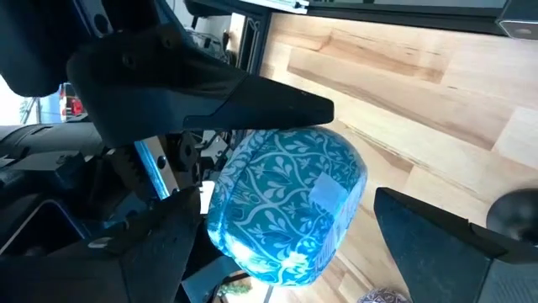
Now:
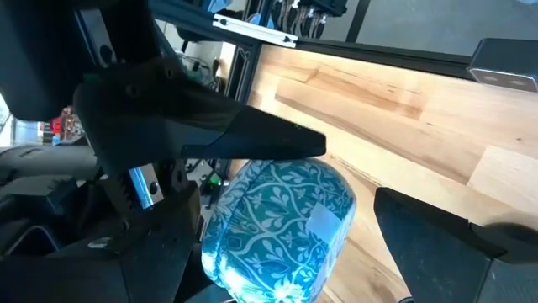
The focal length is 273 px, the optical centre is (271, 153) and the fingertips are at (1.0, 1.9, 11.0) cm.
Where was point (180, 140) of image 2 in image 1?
[181, 111]
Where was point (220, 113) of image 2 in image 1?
[222, 81]
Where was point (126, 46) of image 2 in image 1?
[122, 15]
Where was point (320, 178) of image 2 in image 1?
[326, 146]
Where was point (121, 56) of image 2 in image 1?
[117, 26]
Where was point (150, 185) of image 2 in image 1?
[158, 159]
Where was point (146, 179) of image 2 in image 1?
[153, 154]
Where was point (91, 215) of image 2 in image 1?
[101, 189]
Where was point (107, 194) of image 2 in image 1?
[115, 169]
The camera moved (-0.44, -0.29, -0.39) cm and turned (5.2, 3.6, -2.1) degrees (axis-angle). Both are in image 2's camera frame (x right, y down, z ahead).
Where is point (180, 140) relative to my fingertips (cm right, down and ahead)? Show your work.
Match in image 1: (181, 111)
Lens distortion: small
Corrected for the turn = (181, 111) rotated by (-5.2, -3.6, 2.1) degrees = (164, 132)
Parallax in x = 164 − 180 = -16 px
Pixels from centre = 164 − 271 = -107 px
Depth = (focal length × move right − pixels from centre × move ahead) / parallax = (273 × (-0.44) − (-107) × (-0.39)) / (-16) = (-120.12 − 41.73) / (-16) = -161.85 / (-16) = 10.1 cm
Right of the camera = (x − centre x) × depth / focal length = (180 − 271) × 10.1 / 273 = -3.4 cm
Down from the camera = (y − centre y) × depth / focal length = (140 − 153) × 10.1 / 273 = -0.5 cm
From the fingertips = (right, down, depth) − fingertips = (-3.4, -0.5, 10.1) − (1.0, 1.9, 11.0) = (-4.4, -2.4, -0.9) cm
Between the fingers? no
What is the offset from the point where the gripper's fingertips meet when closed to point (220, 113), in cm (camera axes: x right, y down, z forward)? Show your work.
Match in image 1: (222, 81)
Lens distortion: small
Corrected for the turn = (222, 81) rotated by (-5.2, -3.6, 2.1) degrees = (207, 104)
Parallax in x = 207 − 220 = -13 px
Pixels from centre = 207 − 271 = -64 px
Depth = (focal length × move right − pixels from centre × move ahead) / parallax = (273 × (-0.44) − (-64) × (-0.39)) / (-13) = (-120.12 − 24.96) / (-13) = -145.08 / (-13) = 11.2 cm
Right of the camera = (x − centre x) × depth / focal length = (220 − 271) × 11.2 / 273 = -2.1 cm
Down from the camera = (y − centre y) × depth / focal length = (113 − 153) × 11.2 / 273 = -1.6 cm
From the fingertips = (right, down, depth) − fingertips = (-2.1, -1.6, 11.2) − (1.0, 1.9, 11.0) = (-3.1, -3.5, 0.2) cm
Between the fingers? no
